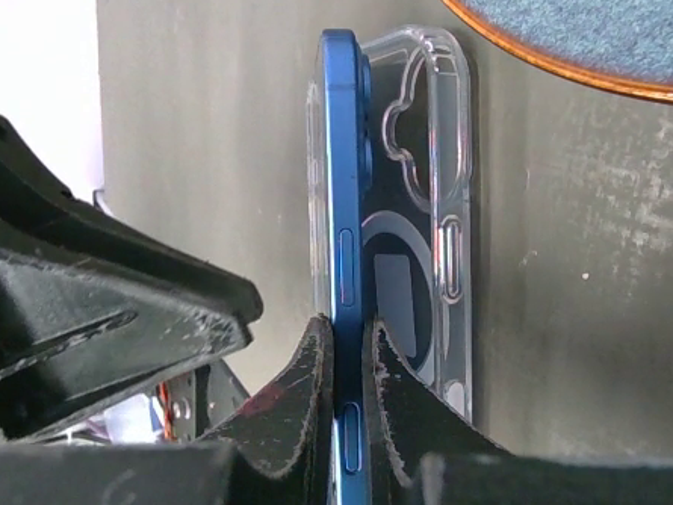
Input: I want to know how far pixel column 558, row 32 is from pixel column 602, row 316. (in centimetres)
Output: 5.9 cm
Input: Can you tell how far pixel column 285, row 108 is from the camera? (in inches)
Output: 9.4 in
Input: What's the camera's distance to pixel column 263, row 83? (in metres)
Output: 0.253 m
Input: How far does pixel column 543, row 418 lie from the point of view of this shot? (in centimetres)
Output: 13.4 cm
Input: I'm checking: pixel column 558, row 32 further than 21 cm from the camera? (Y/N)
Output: N
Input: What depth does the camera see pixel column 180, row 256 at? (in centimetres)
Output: 21.2 cm
